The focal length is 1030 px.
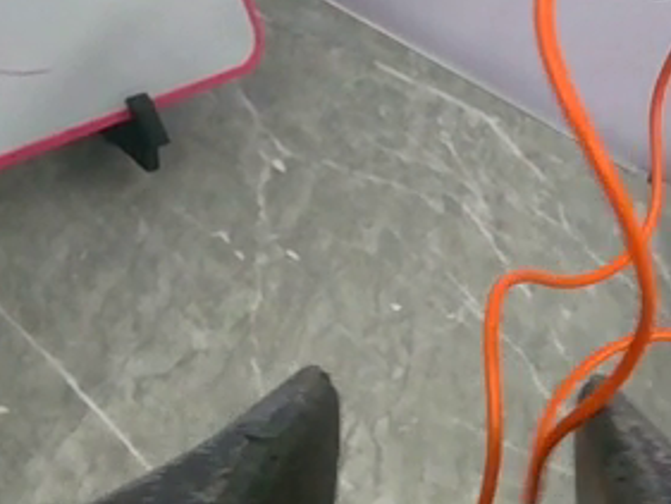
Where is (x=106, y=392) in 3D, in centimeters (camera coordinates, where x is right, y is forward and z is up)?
(-10.6, 51.2, -6.7)

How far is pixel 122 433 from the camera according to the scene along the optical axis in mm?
499

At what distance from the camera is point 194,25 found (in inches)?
24.65

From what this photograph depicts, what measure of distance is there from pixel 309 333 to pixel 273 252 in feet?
0.197

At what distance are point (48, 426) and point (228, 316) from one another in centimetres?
11.4

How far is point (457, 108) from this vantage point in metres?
0.771

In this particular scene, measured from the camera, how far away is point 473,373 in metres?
0.594

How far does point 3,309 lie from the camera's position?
52.7cm

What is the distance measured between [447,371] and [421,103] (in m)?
0.245

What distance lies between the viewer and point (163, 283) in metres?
0.569

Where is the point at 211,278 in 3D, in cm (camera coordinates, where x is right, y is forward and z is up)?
(-6.5, 58.3, -1.5)

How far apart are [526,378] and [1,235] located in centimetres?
29.7

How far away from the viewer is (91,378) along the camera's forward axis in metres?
0.515

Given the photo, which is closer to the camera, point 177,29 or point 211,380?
point 211,380

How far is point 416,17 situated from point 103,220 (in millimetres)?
373

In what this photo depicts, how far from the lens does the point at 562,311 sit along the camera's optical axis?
0.655 m

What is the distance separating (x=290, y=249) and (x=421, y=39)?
0.319m

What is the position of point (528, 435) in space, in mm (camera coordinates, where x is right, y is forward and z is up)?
(111, 575, -104)

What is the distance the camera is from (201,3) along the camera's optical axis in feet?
2.068
